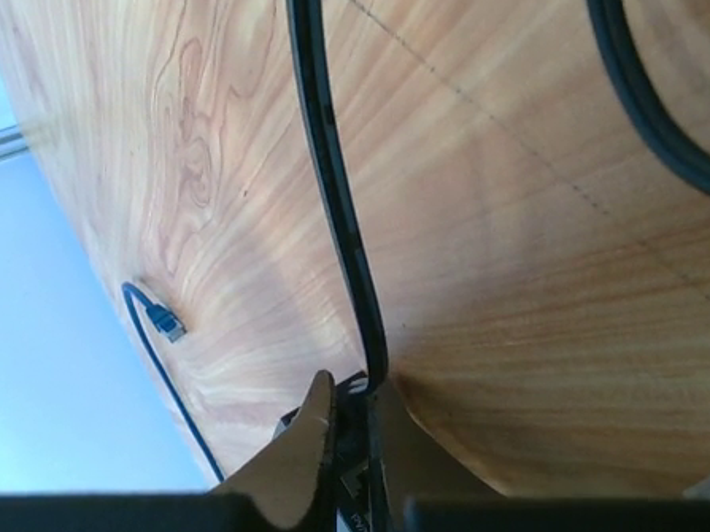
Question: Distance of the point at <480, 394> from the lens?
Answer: 11.5cm

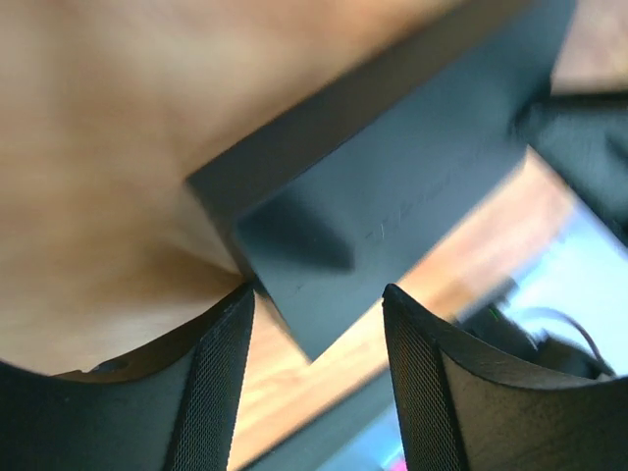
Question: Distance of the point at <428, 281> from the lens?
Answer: 30.7cm

